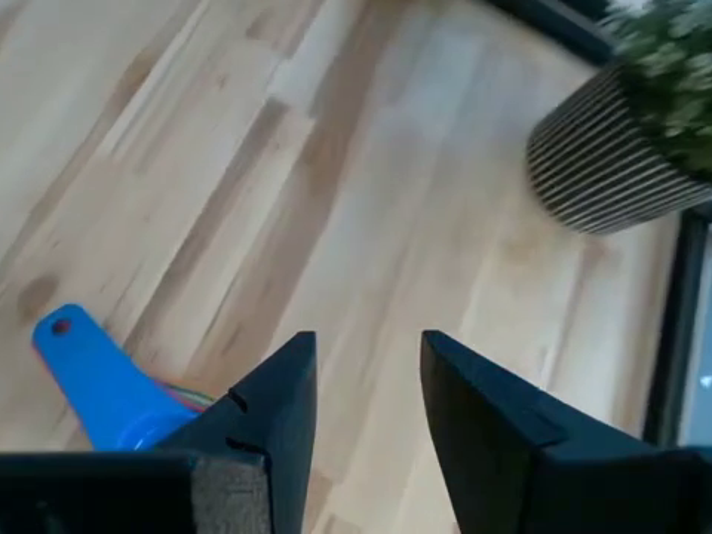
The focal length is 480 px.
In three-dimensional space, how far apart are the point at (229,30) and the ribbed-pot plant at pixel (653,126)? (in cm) Approximately 33.2 cm.
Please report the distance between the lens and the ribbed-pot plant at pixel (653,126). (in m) I'd estimate 0.334 m.
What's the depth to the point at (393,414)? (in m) The point at (393,414) sits about 0.359 m away.
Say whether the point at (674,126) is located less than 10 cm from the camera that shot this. no
